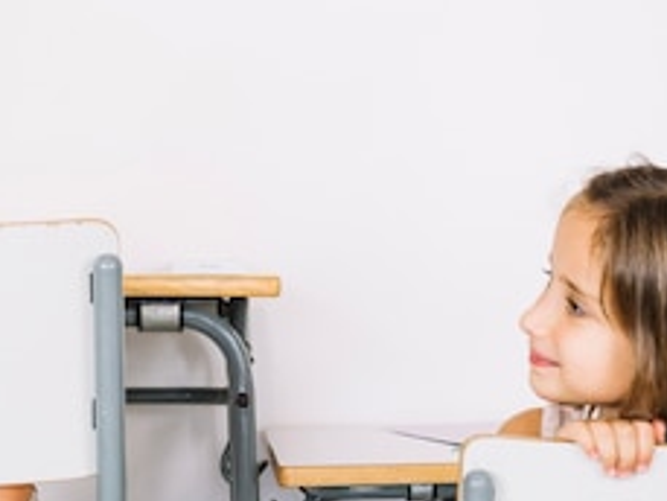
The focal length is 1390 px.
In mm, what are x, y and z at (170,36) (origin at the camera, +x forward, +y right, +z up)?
(1969, -229, 301)

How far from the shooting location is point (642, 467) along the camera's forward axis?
86 centimetres

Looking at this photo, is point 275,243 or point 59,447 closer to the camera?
point 59,447

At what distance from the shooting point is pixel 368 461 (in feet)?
4.89

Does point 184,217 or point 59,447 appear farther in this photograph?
point 184,217

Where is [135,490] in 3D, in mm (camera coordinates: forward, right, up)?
(1983, -283, -344)

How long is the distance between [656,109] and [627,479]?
1.26 metres

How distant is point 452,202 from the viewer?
2007 millimetres

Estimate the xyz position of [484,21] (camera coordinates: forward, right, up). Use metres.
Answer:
(2.02, 0.22, 0.33)

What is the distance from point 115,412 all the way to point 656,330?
17.3 inches

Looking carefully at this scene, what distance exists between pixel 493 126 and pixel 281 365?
0.46m

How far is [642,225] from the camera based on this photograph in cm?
115

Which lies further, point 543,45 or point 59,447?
point 543,45

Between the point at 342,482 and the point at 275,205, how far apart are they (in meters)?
0.63

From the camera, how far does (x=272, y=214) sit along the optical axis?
199 cm

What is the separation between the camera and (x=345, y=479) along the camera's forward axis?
1.44 m

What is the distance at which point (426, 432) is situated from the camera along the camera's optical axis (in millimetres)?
1887

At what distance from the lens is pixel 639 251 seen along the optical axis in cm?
115

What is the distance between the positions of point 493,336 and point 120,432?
1019 mm

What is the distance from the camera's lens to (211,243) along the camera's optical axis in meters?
1.98

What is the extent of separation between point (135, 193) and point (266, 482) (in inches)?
17.8
